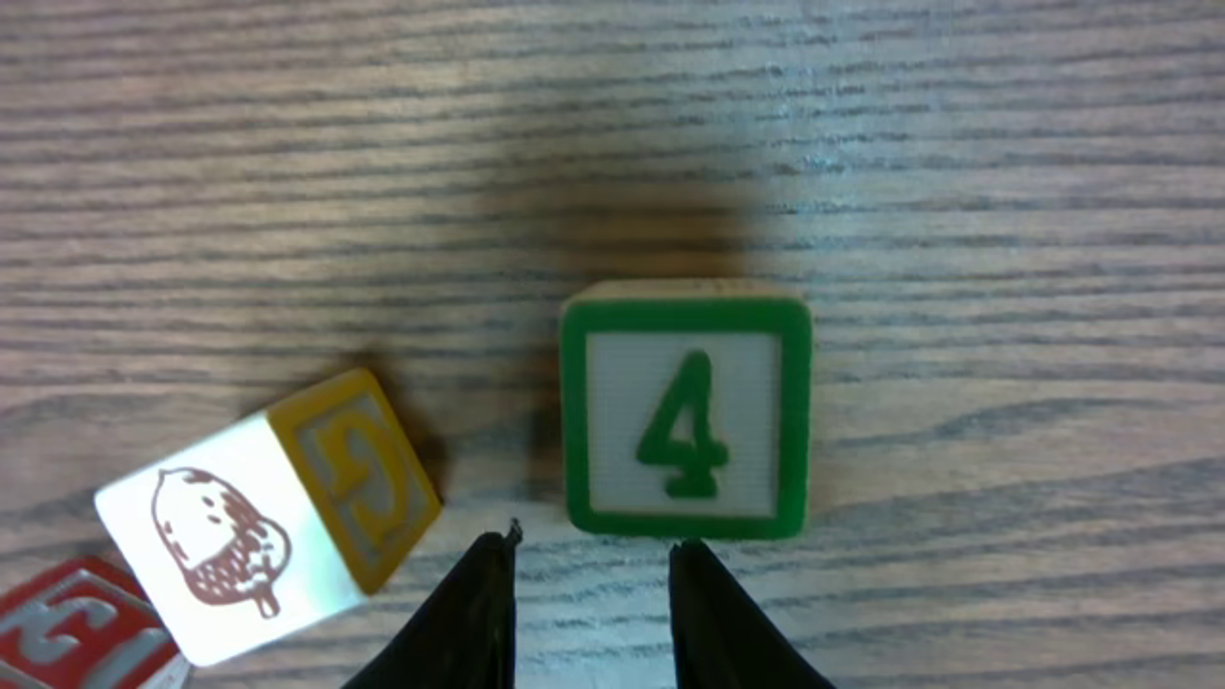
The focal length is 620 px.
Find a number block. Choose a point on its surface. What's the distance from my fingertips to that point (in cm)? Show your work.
Where the fingertips would meet: pixel (605, 569), depth ≈ 9.5 cm
Number block: pixel (686, 351), depth ≈ 7.2 cm
Ahead = object depth - fingertip depth = 7.2 - 9.5 = -2.3 cm
Right of the fingertips ≈ 0.9 cm
Down from the fingertips ≈ -3.4 cm
Straight-line distance = √(ahead² + right² + down²) = √((-2.3)² + 0.9² + (-3.4)²) = 4.2 cm
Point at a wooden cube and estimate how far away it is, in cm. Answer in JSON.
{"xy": [83, 634], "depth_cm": 10.9}
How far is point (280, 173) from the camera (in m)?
0.11
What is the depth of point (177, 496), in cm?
8.4
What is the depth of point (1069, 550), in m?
0.10
